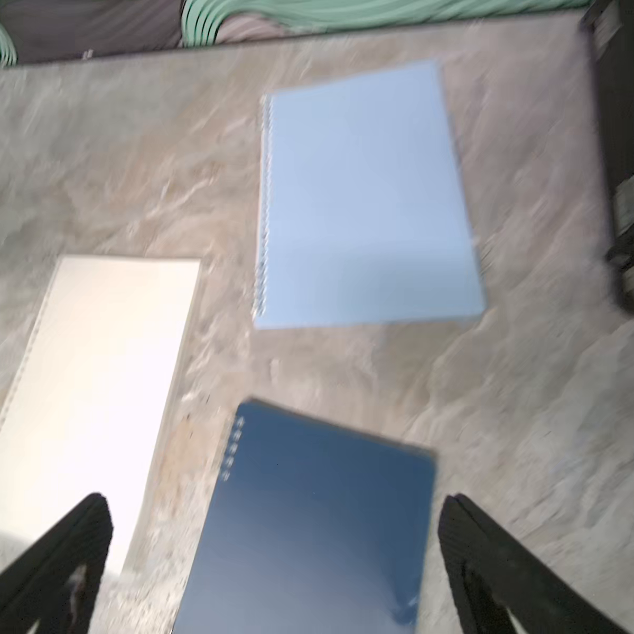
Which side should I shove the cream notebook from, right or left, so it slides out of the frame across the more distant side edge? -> left
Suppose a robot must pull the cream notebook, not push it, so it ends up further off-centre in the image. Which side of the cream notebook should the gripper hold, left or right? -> left
